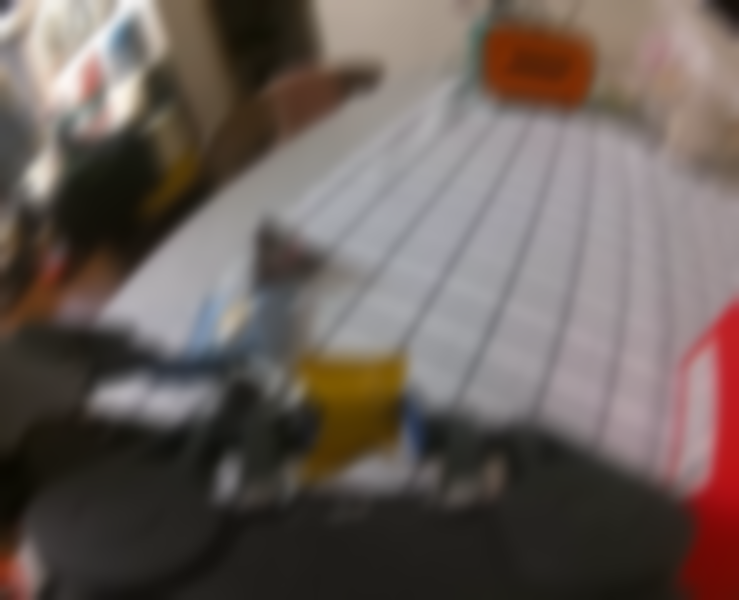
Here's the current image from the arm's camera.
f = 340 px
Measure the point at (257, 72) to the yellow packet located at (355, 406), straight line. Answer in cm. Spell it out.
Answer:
three hundred fifty-seven centimetres
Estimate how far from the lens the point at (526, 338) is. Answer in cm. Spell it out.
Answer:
twenty-one centimetres
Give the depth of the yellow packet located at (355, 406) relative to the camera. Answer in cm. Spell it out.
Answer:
thirteen centimetres
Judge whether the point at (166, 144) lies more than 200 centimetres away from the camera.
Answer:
no
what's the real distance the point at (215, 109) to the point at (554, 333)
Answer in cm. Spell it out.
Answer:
two hundred fifteen centimetres
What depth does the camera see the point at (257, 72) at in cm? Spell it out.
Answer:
two hundred fifty-nine centimetres
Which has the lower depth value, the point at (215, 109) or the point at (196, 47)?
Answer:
the point at (196, 47)
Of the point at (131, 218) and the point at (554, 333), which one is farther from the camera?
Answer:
the point at (131, 218)
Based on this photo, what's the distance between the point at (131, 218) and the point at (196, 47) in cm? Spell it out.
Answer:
one hundred five centimetres
